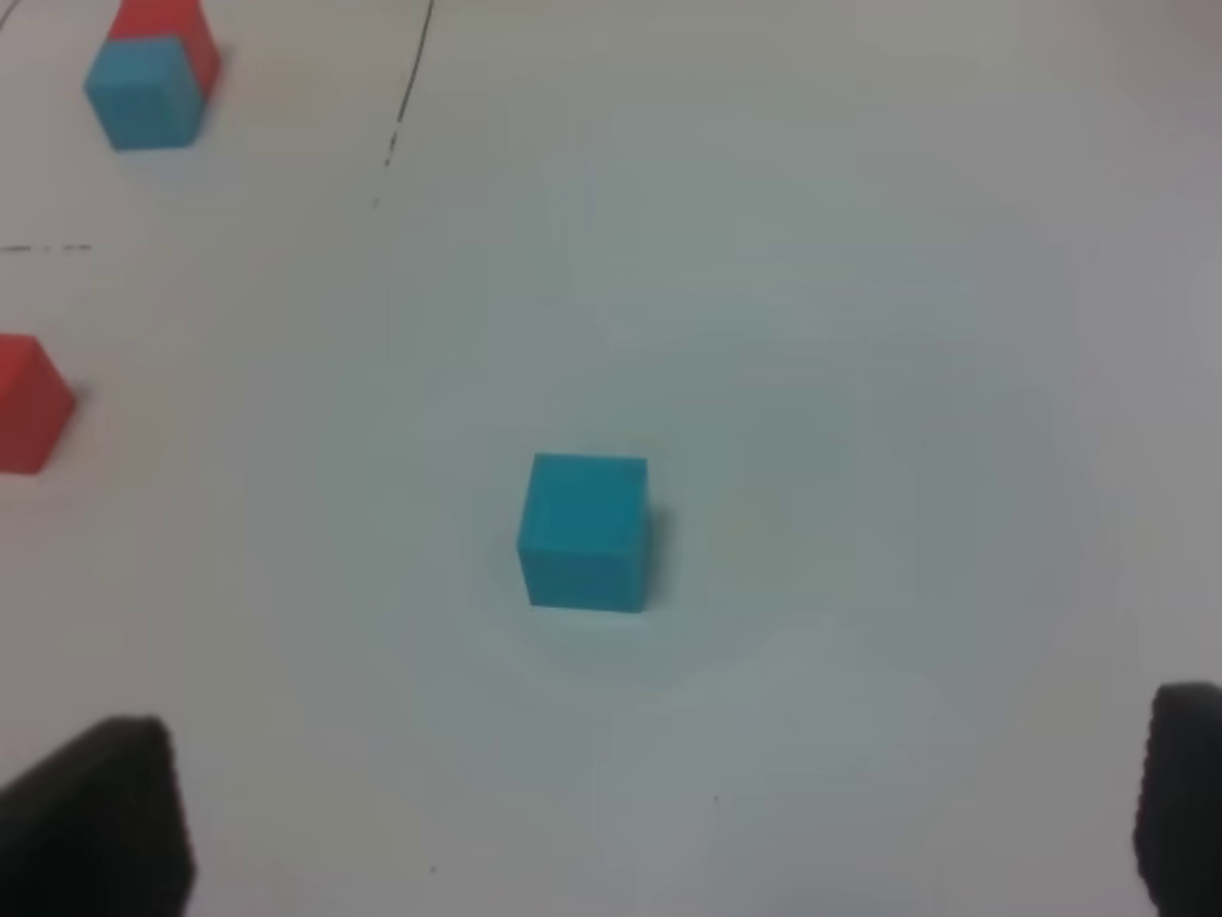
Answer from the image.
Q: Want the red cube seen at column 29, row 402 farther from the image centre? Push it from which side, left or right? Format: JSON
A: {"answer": "right"}
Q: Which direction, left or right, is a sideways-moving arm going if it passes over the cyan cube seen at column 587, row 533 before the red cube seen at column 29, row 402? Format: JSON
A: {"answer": "left"}
